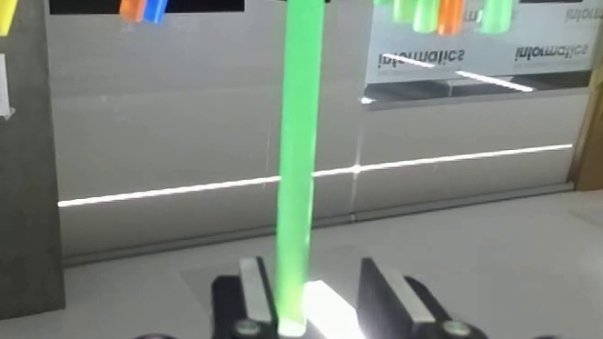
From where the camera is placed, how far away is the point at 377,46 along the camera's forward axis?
442.7cm

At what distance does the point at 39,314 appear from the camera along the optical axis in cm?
314.2

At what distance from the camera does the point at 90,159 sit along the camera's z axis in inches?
142.81

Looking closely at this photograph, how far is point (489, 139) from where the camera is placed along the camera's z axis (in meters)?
5.09

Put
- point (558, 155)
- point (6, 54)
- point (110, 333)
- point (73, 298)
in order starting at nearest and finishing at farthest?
point (6, 54) → point (110, 333) → point (73, 298) → point (558, 155)

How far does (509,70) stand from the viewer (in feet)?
16.51

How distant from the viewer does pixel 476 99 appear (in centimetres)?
495.0

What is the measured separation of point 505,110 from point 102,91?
3.07 meters

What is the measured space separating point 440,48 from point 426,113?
17.75 inches

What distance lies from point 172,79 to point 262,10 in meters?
0.69

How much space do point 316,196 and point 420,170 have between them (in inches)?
34.67

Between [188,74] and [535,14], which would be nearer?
[188,74]

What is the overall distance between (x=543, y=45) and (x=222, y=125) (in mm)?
2588

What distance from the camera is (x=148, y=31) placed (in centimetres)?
356.2

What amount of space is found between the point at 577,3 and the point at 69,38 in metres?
3.69

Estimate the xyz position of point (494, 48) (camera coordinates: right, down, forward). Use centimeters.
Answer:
(135.2, -85.5, 490.2)

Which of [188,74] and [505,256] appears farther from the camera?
[505,256]

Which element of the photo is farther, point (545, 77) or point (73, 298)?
point (545, 77)

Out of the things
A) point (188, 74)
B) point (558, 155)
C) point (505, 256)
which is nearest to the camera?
point (188, 74)

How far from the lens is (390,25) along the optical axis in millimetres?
4424

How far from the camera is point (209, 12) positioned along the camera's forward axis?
340.6 cm

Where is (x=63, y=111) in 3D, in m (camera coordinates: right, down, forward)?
(-1.378, -0.344, 3.467)

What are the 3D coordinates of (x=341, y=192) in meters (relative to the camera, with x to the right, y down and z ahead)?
(0.267, 0.170, 4.593)
